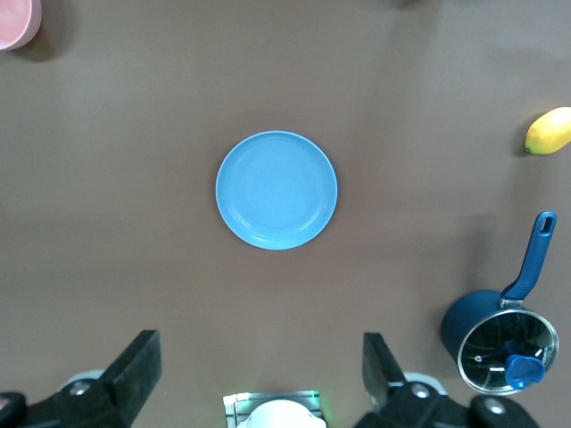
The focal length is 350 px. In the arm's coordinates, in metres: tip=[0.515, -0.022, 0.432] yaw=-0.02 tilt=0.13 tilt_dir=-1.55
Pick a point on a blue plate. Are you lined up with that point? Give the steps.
Blue plate: at (277, 191)
Spot straight below the gripper: (277, 188)
Offset right in the picture ≈ -0.001 m
Offset up in the picture ≈ -0.004 m
Picture right, in the arm's axes = (cos(yaw), sin(yaw)) = (cos(-0.02), sin(-0.02)) = (1.000, -0.020)
Picture up, in the arm's axes = (-sin(yaw), cos(yaw)) = (0.020, 1.000)
Move = offset right · picture right + offset up · picture up = -0.001 · (1.000, -0.020) + (-0.004) · (0.020, 1.000) = (-0.001, -0.004) m
New position = tip + move = (0.515, -0.022) + (-0.001, -0.004) = (0.514, -0.026) m
Length of the move = √((-0.001)² + (-0.004)²) = 0.004 m
Lined up (within 0.02 m)? 0.004 < 0.02, so yes
